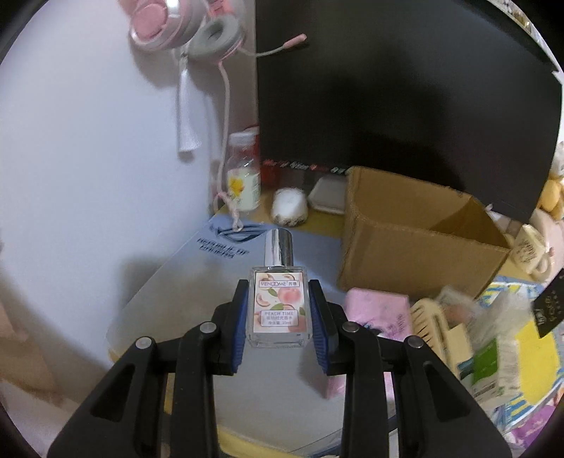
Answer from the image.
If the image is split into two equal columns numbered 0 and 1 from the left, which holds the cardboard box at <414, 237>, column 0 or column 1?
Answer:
column 1
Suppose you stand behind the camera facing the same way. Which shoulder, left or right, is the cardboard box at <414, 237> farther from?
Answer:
left
